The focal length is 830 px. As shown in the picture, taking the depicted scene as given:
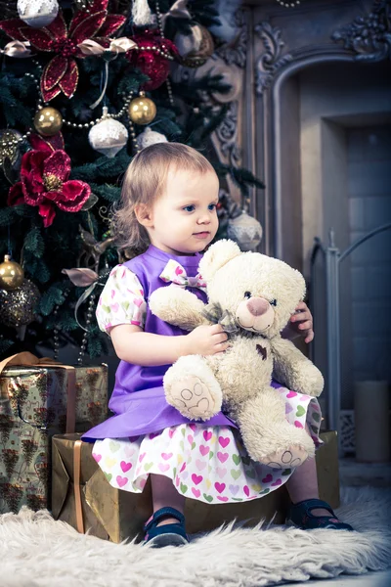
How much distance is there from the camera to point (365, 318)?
3.17m

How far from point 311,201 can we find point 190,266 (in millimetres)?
1579

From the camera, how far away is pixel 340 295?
10.3ft

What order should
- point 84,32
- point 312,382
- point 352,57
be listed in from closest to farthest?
point 312,382 < point 84,32 < point 352,57

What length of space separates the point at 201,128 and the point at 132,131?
1.01 feet

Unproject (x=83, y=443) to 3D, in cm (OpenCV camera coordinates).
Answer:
(-22, 29, 162)

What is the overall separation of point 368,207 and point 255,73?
0.67 m

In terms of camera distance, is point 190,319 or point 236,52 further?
point 236,52

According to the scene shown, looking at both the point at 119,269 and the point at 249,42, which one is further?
the point at 249,42

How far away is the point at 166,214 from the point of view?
168cm

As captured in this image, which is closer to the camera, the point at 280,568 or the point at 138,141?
the point at 280,568

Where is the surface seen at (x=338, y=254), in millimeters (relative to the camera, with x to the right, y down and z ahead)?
(499, -135, 2891)

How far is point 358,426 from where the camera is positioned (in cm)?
293

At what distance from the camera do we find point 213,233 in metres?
1.71

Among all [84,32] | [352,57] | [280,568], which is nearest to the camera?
[280,568]

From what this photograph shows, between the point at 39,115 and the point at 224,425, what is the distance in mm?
1014

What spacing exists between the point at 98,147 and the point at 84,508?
3.03 feet

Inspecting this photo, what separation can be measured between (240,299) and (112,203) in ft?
2.37

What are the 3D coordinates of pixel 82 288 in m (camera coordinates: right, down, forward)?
(-0.29, -0.01, 2.16)

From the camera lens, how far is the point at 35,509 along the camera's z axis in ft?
5.69

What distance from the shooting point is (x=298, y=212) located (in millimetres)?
3191

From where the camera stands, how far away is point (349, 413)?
300cm

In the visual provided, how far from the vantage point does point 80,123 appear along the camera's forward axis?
2.27m
